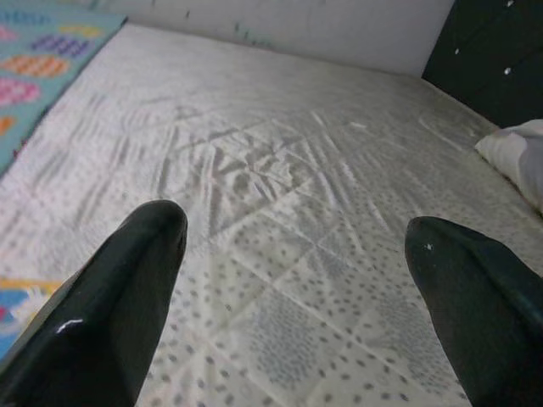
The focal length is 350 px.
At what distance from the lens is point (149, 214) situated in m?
0.087

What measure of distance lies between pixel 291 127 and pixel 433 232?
670mm

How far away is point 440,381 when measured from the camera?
1.055 feet

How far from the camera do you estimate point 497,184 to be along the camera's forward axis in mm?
744

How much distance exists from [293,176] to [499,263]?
504 mm

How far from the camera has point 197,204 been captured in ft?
1.499

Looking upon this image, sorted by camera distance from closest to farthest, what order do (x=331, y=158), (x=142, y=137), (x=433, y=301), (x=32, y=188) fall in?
(x=433, y=301) < (x=32, y=188) < (x=142, y=137) < (x=331, y=158)

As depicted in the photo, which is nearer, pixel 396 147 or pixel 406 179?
pixel 406 179

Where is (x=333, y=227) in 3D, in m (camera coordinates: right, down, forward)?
(0.080, 0.033, 0.478)

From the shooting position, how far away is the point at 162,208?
92mm

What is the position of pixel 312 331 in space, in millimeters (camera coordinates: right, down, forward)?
(37, 124, 337)

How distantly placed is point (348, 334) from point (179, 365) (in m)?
0.162

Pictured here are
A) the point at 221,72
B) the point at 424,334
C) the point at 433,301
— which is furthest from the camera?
the point at 221,72

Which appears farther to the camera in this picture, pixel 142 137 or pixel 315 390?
pixel 142 137

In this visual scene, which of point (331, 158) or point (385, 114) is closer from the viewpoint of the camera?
point (331, 158)

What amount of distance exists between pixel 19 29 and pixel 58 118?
47.7 centimetres

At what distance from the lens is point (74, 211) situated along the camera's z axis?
0.401 meters

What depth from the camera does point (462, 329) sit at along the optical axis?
0.076 metres

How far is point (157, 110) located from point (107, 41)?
17.22 inches

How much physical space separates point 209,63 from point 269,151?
0.500 m

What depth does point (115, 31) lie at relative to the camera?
1.009m

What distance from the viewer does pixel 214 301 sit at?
0.341m

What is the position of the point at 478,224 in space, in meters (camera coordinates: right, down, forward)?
(0.341, 0.034, 0.580)
